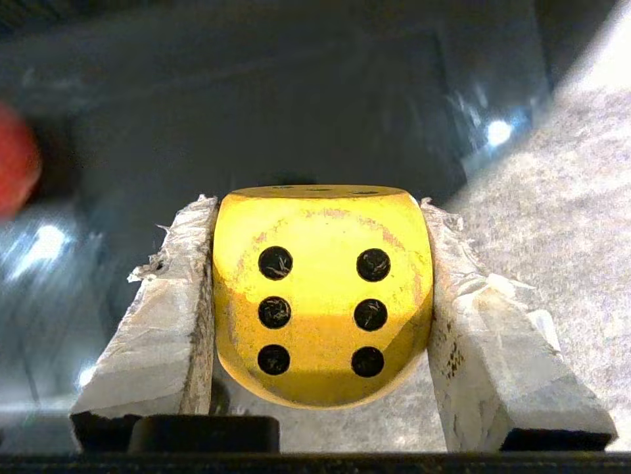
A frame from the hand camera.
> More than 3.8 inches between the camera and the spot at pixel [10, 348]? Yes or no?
yes
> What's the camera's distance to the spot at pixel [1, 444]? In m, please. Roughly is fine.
The camera sees the spot at pixel [1, 444] at a depth of 0.23 meters.
